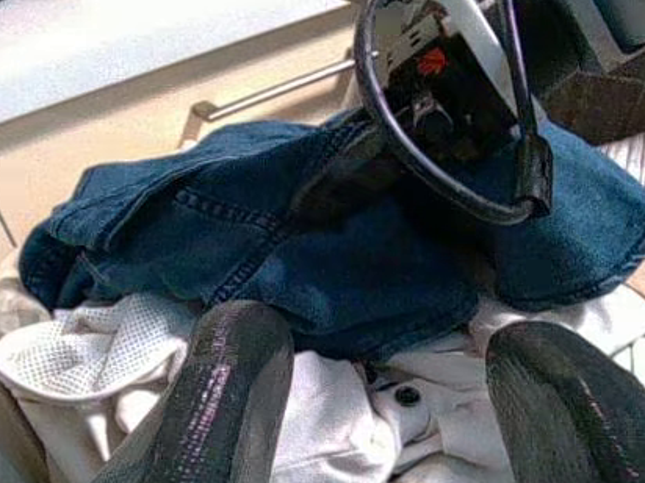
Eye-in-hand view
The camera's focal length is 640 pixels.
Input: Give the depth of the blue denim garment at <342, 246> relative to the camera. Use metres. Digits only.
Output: 0.298
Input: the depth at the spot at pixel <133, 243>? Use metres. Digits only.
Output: 0.333
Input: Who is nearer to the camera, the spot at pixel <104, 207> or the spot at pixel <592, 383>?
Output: spot at pixel <592, 383>
